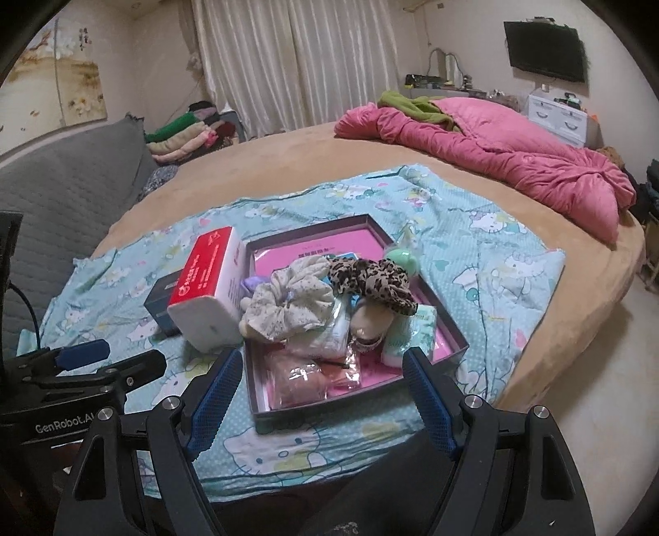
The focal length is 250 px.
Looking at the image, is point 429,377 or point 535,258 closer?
point 429,377

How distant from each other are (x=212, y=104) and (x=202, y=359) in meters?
2.872

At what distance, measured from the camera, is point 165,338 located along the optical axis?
13.61 inches

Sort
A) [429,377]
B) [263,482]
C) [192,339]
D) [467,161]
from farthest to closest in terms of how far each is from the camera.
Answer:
[467,161], [192,339], [263,482], [429,377]

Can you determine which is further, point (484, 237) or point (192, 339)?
point (484, 237)

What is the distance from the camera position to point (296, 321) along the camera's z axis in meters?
0.229

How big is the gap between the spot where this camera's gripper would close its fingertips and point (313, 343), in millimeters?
109

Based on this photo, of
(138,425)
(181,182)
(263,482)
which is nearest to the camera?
(138,425)

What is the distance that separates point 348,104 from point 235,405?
3.205m

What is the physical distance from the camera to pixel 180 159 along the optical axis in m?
1.572

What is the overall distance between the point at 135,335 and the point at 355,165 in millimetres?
774

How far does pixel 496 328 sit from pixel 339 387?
0.203 m

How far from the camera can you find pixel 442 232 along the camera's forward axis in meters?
0.414

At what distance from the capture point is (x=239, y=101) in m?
2.136

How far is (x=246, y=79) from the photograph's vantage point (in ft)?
6.545

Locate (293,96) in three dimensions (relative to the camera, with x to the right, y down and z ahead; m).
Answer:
(-0.355, -2.069, 2.270)

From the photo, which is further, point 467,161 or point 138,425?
point 467,161

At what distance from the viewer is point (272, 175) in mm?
820

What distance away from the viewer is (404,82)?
241.3cm

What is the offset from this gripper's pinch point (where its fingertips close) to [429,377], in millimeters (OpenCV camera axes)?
(42, 2, -37)

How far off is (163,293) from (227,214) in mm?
368

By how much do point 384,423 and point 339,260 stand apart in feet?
0.582

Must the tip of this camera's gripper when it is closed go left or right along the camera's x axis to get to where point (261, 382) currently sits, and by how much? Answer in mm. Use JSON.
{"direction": "left", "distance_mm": 70}

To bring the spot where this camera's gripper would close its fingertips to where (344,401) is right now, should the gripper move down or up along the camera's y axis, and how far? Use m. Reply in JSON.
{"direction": "down", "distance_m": 0.077}

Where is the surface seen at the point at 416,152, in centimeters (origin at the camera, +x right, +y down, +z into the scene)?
(34.0, -48.3, 81.6)

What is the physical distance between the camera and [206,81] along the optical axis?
185.6cm

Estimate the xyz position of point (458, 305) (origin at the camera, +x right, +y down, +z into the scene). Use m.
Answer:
(0.173, 0.030, 0.298)
